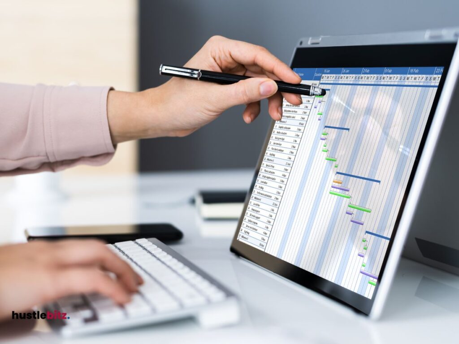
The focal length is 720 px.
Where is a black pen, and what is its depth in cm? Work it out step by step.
Position in the image: (235, 79)
Endpoints: (159, 69), (324, 92)
Size in the image = sqrt((324 - 159)^2 + (92 - 69)^2) = 167 px
True size: about 14.5 cm
Distance = focal length * true size / size in the image = 720 * 14.5 / 167 = 62.5 cm
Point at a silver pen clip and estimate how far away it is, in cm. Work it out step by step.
Position in the image: (179, 71)
Endpoints: (159, 69), (200, 74)
Size in the image = sqrt((200 - 159)^2 + (74 - 69)^2) = 41 px
True size: about 3.6 cm
Distance = focal length * true size / size in the image = 720 * 3.6 / 41 = 63.2 cm
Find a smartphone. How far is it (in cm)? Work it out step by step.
Position in the image: (108, 233)
Endpoints: (25, 233), (182, 233)
Size in the image = 182 - 25 = 157 px
True size: about 15.1 cm
Distance = focal length * true size / size in the image = 720 * 15.1 / 157 = 69.2 cm
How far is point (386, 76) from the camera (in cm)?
55.2
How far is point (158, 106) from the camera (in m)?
0.684
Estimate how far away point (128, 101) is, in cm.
70.1
